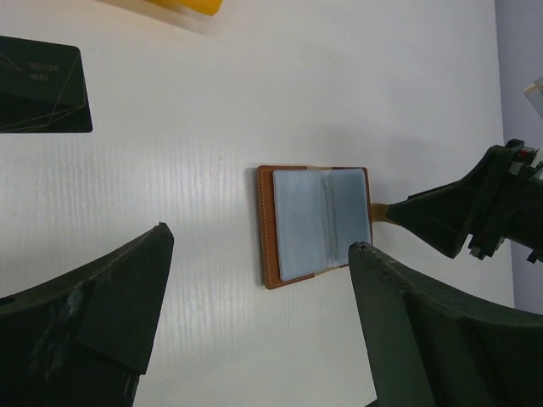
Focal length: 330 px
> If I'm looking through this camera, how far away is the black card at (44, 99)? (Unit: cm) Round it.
Approximately 19 cm
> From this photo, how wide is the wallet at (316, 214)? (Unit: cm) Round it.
Approximately 10 cm
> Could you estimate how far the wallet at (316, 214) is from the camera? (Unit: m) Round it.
Approximately 0.31 m
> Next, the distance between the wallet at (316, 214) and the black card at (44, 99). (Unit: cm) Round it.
Approximately 22 cm
